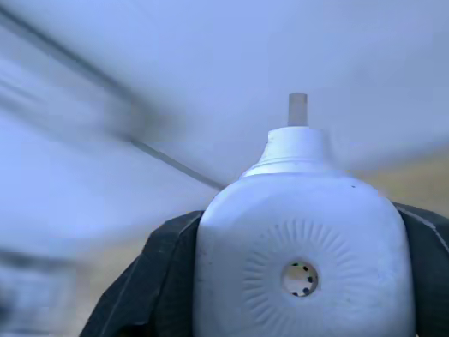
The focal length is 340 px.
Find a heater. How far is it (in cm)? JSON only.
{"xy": [302, 278], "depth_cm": 8.0}
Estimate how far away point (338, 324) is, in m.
0.075
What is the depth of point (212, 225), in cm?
8.2
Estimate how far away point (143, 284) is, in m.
0.063
